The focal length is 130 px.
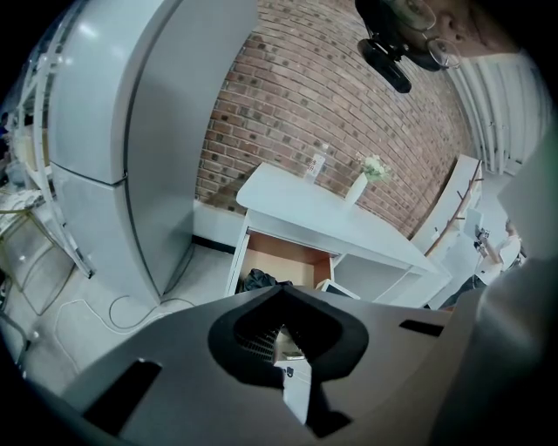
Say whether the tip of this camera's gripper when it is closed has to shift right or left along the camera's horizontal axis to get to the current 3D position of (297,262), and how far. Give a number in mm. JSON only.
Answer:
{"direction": "right", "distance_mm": 58}

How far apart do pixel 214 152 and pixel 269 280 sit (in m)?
0.742

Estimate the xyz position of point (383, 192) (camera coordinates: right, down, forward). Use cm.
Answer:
(81.3, -21.7, 87.2)

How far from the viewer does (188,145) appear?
1.492ft

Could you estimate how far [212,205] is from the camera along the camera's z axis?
0.834 metres

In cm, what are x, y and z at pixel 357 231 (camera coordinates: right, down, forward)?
(22.5, 3.2, 35.1)

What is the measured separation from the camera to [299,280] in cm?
42.4

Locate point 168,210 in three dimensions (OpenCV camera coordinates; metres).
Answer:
(-0.476, -0.043, 0.469)

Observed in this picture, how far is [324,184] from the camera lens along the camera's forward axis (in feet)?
2.680

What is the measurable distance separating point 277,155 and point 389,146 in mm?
784

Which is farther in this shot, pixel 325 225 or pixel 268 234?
pixel 268 234

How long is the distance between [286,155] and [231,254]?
823 mm

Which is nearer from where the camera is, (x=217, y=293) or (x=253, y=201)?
(x=253, y=201)

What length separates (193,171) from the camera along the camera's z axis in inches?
23.41

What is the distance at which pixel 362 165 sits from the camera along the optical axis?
2.493 ft

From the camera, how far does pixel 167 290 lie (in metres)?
0.563

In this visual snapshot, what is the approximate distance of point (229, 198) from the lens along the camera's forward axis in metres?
0.820

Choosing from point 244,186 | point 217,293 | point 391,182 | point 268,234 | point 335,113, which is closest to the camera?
point 244,186

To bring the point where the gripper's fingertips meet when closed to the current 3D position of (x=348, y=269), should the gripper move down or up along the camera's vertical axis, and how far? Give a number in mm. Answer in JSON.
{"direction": "down", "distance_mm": 127}

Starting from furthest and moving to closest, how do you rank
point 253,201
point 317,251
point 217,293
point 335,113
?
point 217,293, point 335,113, point 317,251, point 253,201

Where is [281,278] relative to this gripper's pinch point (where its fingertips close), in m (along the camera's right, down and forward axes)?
(-0.003, 0.134, 0.296)

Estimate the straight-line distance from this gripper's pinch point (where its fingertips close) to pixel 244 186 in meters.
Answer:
0.214

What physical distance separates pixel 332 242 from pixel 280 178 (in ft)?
1.044

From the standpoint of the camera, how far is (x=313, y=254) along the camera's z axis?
1.323ft

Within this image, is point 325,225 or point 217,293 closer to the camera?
point 325,225

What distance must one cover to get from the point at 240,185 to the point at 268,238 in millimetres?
552

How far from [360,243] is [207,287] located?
0.847 m
